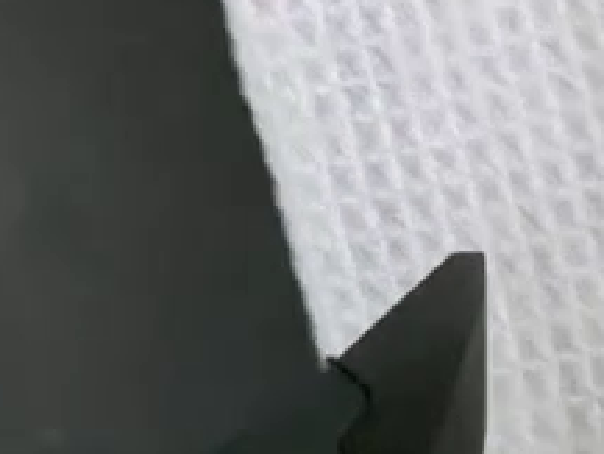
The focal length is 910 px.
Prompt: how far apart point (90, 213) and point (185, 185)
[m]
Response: approx. 0.026 meters

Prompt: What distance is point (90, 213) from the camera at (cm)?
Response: approx. 22.3 centimeters

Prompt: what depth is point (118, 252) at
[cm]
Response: approx. 22.0 centimeters

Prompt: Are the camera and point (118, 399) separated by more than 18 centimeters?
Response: yes

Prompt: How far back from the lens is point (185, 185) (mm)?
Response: approx. 212 millimeters

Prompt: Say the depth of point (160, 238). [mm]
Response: approx. 215 millimeters

